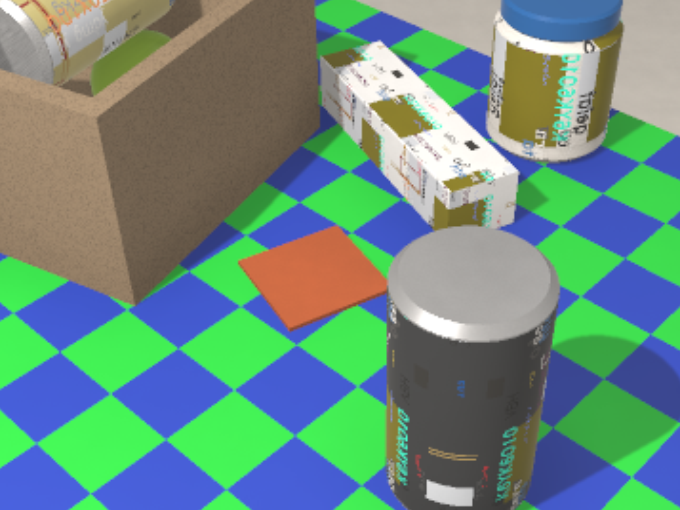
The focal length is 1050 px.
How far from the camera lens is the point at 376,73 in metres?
0.682

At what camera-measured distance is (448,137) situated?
0.623 m

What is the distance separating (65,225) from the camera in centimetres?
56.1

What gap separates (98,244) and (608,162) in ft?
1.053

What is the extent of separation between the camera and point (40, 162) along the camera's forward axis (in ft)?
1.770

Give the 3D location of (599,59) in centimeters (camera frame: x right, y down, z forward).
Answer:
(15.2, -11.4, 62.0)

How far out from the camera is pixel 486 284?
397 mm

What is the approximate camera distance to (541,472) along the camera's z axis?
1.573 feet

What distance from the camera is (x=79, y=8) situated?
0.586 meters

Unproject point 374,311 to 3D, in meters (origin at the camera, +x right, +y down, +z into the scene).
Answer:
(0.018, 0.030, 0.566)

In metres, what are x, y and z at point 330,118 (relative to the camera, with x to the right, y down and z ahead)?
(-0.006, -0.092, 0.713)

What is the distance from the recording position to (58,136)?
519 mm

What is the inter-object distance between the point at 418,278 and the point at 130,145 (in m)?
0.194

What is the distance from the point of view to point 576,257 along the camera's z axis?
0.596 metres

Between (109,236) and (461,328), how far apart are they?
236 mm
